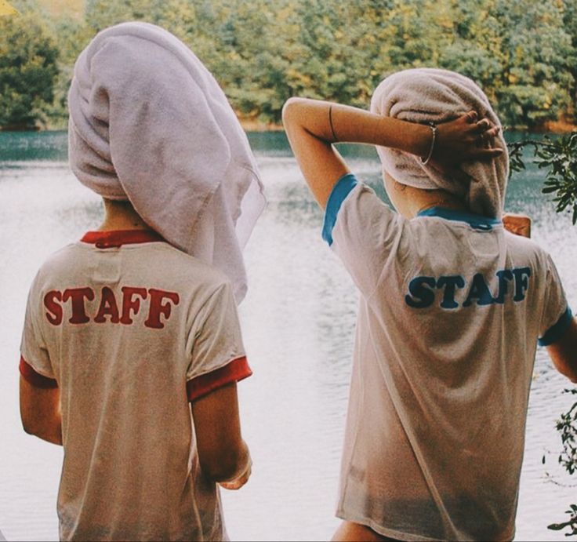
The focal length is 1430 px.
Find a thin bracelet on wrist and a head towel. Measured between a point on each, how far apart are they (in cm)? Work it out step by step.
Thin bracelet on wrist: at (432, 143), depth ≈ 262.9 cm
Head towel: at (165, 143), depth ≈ 245.4 cm
Gap across the image ≈ 47.6 cm
Depth gap = 262.9 - 245.4 = 17.5 cm
Straight-line distance = √(gap across the image² + depth gap²) = √(47.6² + 17.5²) = 50.7 cm
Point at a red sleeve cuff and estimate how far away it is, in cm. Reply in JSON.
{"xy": [218, 378], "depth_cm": 244.0}
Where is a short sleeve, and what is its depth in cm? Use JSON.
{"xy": [361, 231], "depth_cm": 259.4}
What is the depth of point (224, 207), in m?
2.541
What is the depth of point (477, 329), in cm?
264.8
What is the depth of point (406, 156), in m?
2.694
